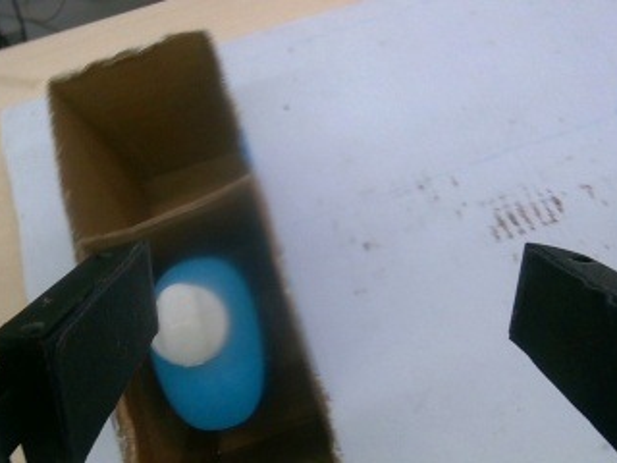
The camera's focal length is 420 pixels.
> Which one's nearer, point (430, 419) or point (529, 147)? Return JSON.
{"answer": "point (430, 419)"}
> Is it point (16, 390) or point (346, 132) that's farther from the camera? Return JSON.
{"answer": "point (346, 132)"}
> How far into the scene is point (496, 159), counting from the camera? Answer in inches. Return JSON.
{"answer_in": 15.7}
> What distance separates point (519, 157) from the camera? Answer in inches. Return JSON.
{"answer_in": 15.8}
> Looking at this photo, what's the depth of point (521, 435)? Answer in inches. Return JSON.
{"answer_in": 13.5}
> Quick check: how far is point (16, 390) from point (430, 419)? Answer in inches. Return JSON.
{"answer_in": 13.4}
